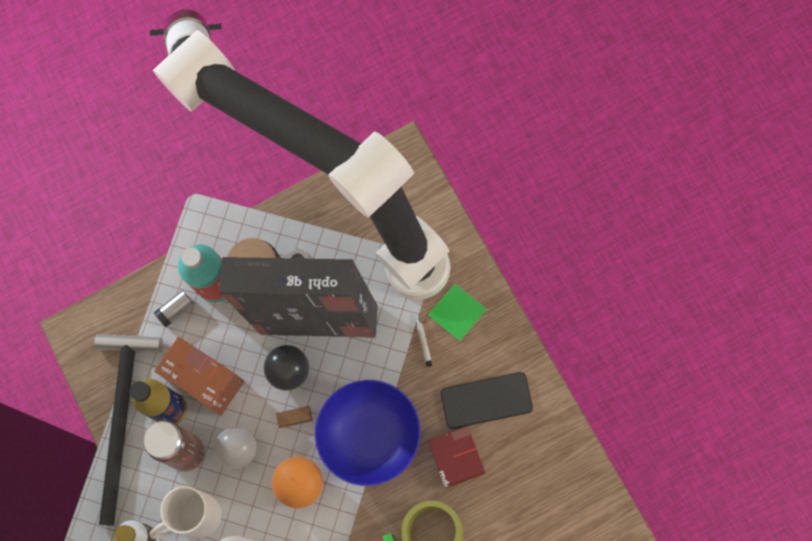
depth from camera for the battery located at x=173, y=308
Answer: roughly 2.30 m
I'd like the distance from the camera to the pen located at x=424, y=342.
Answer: roughly 2.27 m
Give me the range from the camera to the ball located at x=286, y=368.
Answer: roughly 2.21 m
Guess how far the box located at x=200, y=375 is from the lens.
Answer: roughly 2.23 m
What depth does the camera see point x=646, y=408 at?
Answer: roughly 3.06 m
